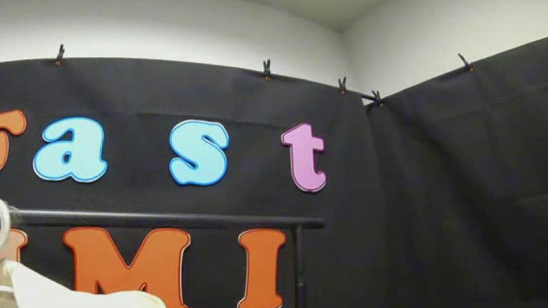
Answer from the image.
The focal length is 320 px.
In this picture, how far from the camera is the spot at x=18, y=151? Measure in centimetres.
about 73.5 cm
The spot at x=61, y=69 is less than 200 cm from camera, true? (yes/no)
yes
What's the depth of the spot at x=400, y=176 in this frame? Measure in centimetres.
about 127.7 cm
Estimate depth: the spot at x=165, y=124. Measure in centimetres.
about 97.7 cm
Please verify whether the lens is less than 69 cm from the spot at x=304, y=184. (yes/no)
no
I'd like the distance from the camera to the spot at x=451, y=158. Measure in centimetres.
about 111.3 cm
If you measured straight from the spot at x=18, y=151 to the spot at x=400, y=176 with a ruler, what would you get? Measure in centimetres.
about 145.7 cm
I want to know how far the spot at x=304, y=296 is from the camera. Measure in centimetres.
about 42.2 cm
